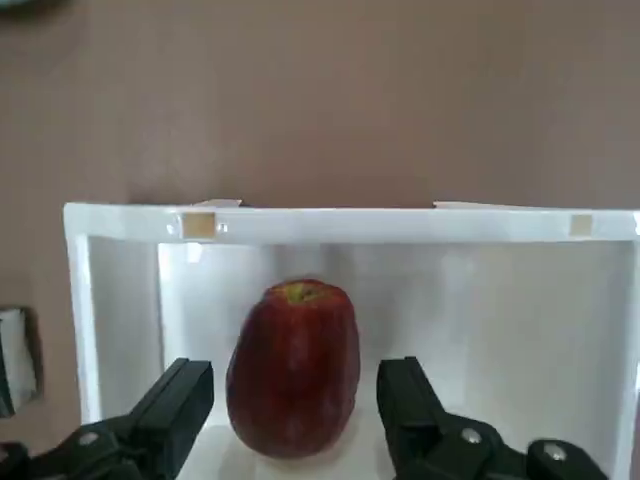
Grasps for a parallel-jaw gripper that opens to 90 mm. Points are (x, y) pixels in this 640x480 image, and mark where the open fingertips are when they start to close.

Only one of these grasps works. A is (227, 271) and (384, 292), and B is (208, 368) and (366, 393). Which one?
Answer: B

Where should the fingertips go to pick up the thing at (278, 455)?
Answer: [[207, 379], [376, 345]]

